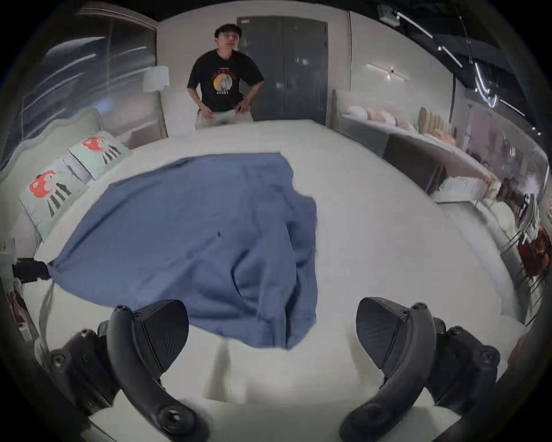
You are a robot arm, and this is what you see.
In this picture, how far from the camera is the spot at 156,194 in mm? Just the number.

305

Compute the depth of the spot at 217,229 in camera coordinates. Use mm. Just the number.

210

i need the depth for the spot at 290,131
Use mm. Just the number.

746

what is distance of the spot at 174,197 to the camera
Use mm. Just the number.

281

